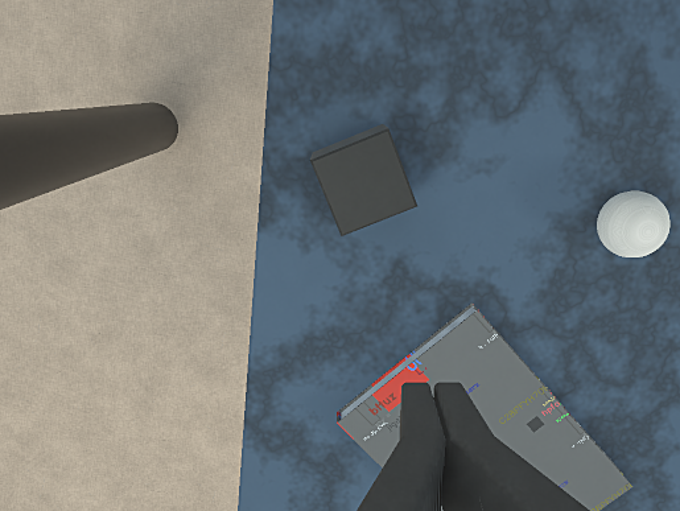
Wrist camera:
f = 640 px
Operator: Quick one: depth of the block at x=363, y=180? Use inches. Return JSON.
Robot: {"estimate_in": 14.6}
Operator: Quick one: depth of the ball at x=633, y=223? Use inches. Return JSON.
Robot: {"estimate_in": 15.2}
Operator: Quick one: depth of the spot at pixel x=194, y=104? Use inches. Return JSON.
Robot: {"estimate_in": 46.9}
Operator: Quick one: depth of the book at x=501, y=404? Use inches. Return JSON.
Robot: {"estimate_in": 17.5}
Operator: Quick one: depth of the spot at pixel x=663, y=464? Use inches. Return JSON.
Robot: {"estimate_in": 18.7}
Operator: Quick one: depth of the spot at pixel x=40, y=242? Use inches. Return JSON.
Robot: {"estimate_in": 49.4}
